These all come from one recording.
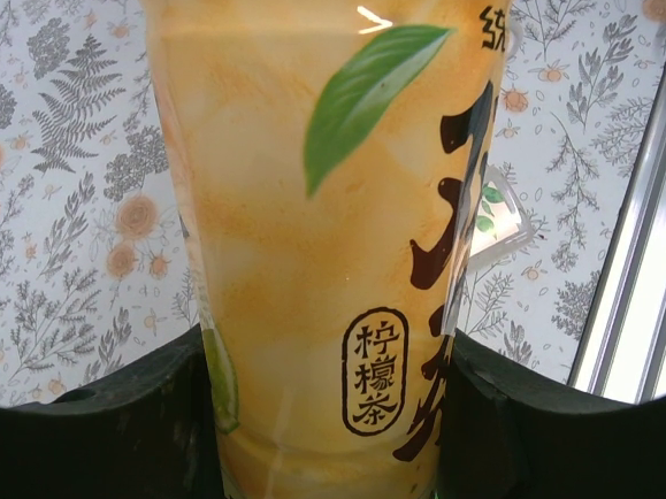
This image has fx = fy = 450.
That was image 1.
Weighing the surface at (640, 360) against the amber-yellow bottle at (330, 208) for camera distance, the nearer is the amber-yellow bottle at (330, 208).
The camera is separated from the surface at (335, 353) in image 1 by 7.3 centimetres.
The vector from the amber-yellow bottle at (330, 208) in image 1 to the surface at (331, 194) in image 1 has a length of 0.2 centimetres.
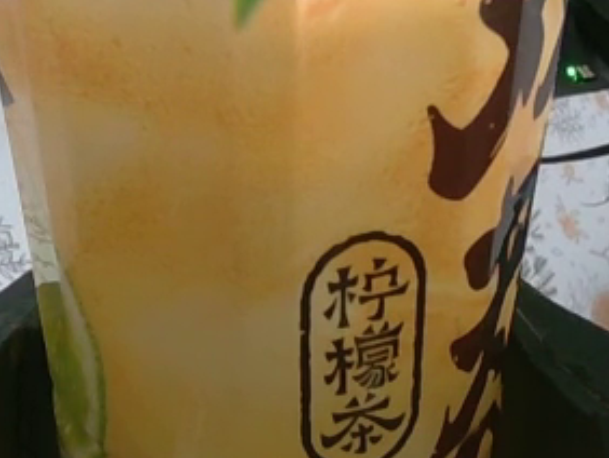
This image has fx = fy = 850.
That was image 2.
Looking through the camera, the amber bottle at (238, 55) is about 6.1 centimetres away.
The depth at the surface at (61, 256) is 7.9 centimetres.
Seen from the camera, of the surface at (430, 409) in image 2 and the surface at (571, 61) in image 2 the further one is the surface at (571, 61) in image 2.
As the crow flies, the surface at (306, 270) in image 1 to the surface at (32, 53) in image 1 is 56.9 centimetres.
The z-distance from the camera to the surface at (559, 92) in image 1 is 37.3 centimetres.
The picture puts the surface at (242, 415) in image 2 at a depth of 7.9 centimetres.
